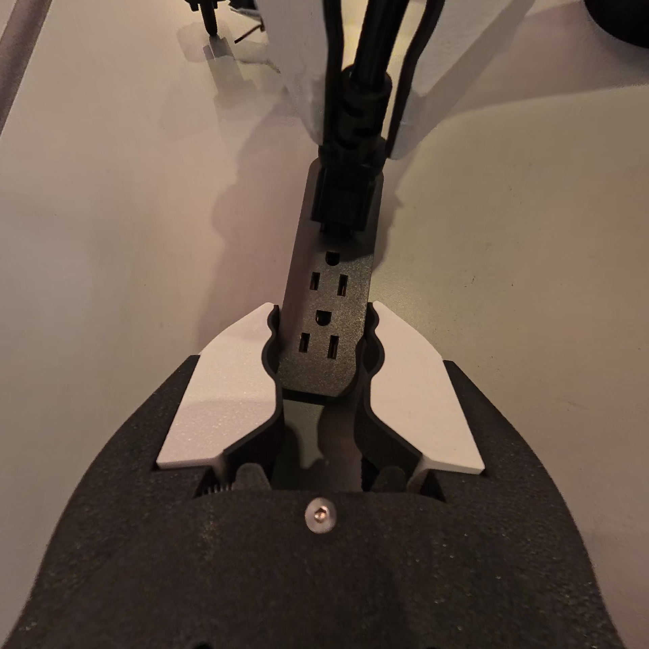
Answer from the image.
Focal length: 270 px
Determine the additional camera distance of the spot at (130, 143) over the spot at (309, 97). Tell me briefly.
The spot at (130, 143) is farther by 0.093 m.
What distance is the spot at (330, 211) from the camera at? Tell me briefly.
About 0.112 m.
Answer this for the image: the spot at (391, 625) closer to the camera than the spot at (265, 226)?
yep
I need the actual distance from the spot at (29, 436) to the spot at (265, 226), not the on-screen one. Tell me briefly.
Close to 0.156 m.
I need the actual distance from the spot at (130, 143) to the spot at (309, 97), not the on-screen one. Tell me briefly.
It's about 0.156 m.
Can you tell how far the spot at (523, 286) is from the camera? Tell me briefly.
That's 0.153 m.
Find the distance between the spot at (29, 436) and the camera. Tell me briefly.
Its depth is about 0.130 m.
